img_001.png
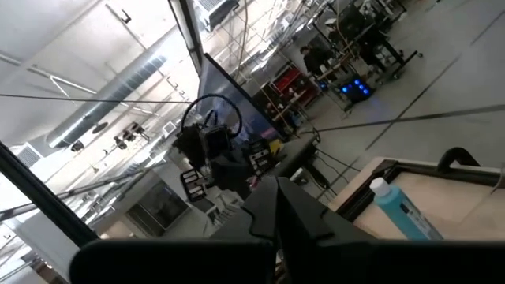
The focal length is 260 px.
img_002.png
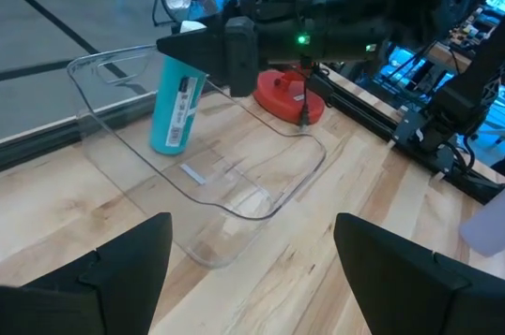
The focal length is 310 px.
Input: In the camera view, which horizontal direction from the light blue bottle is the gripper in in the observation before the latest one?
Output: Left.
